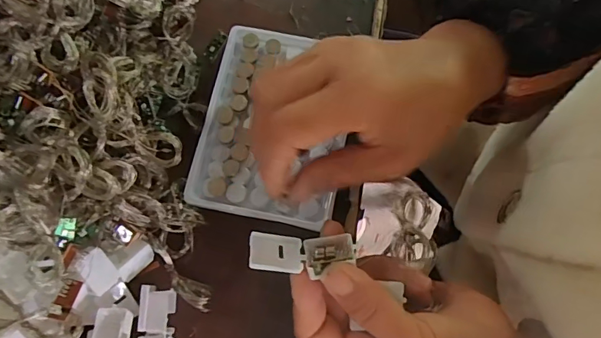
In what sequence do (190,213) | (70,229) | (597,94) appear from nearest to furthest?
(597,94)
(70,229)
(190,213)

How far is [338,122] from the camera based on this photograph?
0.203 metres

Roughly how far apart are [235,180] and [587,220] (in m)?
0.193

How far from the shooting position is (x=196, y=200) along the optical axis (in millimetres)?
285

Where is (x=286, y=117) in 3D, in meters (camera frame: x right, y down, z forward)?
(-0.006, -0.024, 0.204)

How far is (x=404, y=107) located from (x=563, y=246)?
0.103 metres

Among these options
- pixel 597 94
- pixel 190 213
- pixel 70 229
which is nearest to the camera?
pixel 597 94

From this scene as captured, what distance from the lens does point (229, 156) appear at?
11.40 inches

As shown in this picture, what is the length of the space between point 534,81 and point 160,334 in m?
0.258

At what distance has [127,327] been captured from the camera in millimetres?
260

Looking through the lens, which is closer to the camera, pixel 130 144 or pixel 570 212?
pixel 570 212

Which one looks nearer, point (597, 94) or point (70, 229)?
point (597, 94)

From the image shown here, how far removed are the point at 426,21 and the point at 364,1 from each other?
66.0 centimetres

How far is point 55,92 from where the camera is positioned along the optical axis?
24.6cm

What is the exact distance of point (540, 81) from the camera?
245 millimetres

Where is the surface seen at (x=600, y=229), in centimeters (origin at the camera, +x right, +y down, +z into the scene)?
(13.2, 2.7, 19.7)

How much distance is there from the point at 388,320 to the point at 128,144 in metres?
0.174

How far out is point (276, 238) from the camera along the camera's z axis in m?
0.233

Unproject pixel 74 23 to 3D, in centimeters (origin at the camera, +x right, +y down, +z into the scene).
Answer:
(-12.8, -8.2, 25.4)

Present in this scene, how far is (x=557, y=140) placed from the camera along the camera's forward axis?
224 mm

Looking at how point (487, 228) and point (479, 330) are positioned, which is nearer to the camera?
point (479, 330)

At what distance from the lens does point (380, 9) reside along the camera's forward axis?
34.4cm

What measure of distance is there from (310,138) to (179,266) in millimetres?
139
